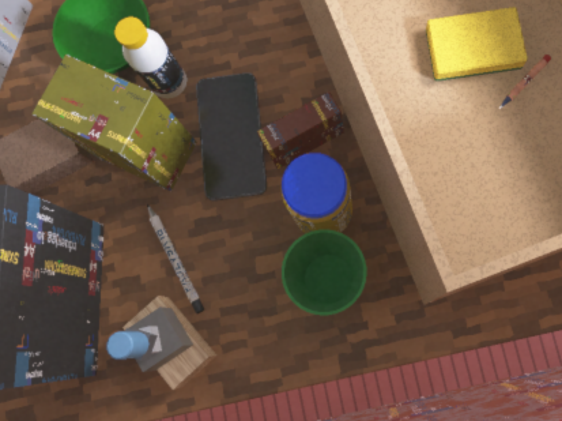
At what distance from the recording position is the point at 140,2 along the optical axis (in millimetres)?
794

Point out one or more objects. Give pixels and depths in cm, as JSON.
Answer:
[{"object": "bowl", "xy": [97, 23], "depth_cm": 83.7}, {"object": "box", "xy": [302, 130], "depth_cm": 70.2}, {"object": "cylinder", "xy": [127, 345], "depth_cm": 58.7}]

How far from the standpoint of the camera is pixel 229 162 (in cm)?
77.8

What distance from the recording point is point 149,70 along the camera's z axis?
0.727m

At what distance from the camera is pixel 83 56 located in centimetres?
82.4

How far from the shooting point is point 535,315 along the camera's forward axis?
71.0 centimetres
